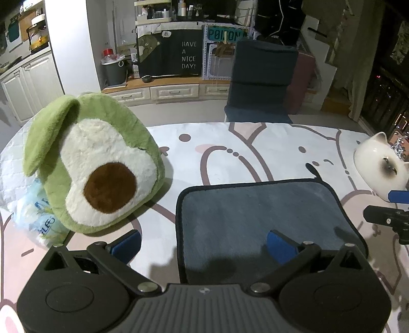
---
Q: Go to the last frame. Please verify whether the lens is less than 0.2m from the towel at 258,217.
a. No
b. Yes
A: a.
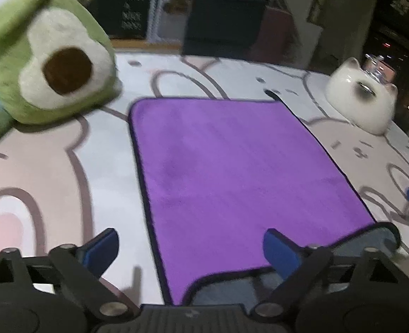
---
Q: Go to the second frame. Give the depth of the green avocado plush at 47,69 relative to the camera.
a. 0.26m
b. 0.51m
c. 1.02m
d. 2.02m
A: a.
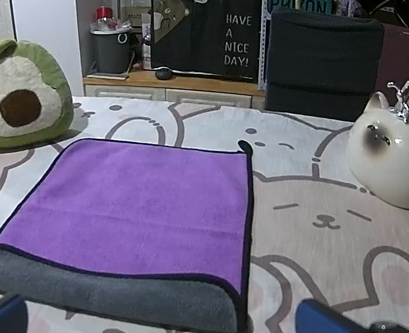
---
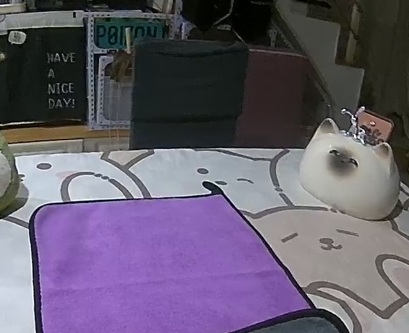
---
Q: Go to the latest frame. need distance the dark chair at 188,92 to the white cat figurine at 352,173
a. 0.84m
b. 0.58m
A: a.
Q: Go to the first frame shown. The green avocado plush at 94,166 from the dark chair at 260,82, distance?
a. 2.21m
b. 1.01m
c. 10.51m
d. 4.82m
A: b.
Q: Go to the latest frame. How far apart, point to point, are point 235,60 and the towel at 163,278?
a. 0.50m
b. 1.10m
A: b.
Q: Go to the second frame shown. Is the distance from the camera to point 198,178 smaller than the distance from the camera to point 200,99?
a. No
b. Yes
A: b.
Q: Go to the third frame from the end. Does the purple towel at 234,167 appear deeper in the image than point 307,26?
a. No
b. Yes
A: a.
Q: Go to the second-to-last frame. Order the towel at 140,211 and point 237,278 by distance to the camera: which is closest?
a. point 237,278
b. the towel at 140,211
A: a.
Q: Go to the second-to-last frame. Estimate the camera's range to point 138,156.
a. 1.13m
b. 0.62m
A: b.
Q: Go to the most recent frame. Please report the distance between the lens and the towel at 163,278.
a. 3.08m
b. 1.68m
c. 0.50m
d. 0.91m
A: c.
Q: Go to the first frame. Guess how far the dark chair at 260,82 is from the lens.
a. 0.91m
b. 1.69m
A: a.
